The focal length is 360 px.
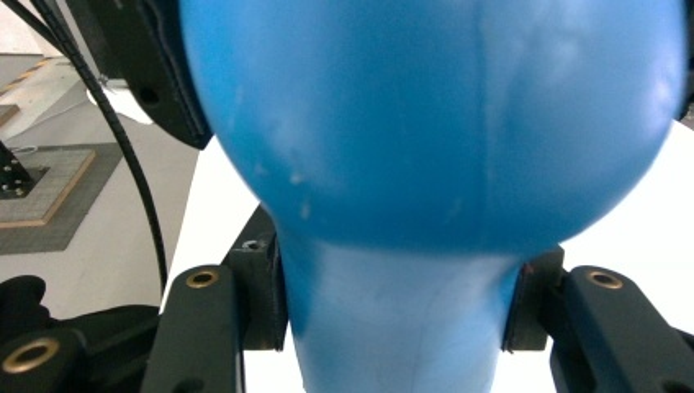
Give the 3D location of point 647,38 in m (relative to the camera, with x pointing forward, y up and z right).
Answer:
(0.044, 0.020, 0.038)

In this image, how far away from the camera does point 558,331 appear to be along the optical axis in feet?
0.236

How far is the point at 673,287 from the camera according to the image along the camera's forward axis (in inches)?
9.53

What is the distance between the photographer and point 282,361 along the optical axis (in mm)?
207

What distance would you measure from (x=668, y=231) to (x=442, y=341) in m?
0.315

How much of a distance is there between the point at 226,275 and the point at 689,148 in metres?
0.483

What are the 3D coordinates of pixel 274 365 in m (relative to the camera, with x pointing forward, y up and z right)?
(0.205, -0.098, -0.041)

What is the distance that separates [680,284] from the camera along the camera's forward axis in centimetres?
24.4

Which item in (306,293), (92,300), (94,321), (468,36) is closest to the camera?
(468,36)

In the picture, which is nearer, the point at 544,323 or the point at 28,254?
the point at 544,323

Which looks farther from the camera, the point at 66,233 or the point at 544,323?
the point at 66,233

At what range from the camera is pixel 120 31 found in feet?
0.199

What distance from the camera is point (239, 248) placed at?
3.13 inches

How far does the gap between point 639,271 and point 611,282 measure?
0.794 feet

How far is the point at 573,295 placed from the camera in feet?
0.223

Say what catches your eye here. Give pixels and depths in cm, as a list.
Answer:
- round bulb [426,115]: 4.4 cm

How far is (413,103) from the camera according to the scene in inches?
1.72

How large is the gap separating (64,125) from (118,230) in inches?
40.16
